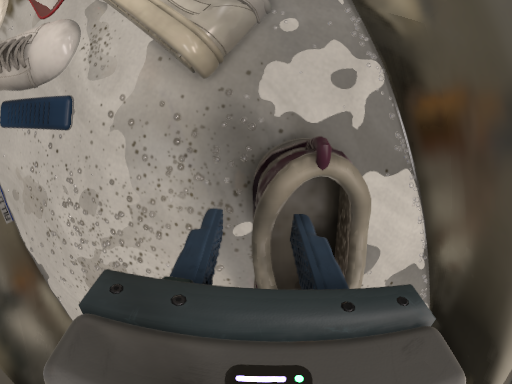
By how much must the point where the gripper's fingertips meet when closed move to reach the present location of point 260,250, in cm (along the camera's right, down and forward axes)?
(0.2, 1.8, 0.2)

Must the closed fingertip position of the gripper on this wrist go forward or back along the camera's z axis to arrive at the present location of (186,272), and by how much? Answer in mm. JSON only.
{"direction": "back", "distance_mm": 67}

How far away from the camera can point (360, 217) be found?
14.7 centimetres

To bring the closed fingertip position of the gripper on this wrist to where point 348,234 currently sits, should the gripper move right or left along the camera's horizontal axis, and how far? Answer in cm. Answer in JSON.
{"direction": "right", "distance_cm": 6.9}

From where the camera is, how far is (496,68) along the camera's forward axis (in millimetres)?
70

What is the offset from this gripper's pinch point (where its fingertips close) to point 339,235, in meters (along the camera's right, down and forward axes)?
(0.073, 0.017, 0.047)

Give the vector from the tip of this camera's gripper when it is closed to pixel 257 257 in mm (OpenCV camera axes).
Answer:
(0, 23, 3)

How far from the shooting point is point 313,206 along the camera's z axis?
213 mm

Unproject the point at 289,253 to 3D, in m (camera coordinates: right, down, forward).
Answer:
(0.031, 0.058, 0.228)

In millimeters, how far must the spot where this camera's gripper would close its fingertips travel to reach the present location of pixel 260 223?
10

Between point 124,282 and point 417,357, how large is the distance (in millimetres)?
88

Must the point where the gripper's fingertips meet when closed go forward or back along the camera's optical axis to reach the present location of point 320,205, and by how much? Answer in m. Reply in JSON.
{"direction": "forward", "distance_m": 0.050}

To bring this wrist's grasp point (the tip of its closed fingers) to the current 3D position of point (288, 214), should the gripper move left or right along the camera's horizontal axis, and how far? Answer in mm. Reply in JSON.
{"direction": "right", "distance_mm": 27}

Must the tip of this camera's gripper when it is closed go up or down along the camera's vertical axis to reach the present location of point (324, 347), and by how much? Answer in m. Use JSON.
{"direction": "down", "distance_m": 0.017}

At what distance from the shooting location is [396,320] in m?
0.060

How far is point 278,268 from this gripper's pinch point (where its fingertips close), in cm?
9.2

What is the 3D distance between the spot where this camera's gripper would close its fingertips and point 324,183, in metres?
0.078

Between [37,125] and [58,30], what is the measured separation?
0.375ft

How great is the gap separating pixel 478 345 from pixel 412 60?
0.844ft

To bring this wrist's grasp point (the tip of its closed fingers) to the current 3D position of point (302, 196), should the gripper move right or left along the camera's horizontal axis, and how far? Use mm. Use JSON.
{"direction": "right", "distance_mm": 39}
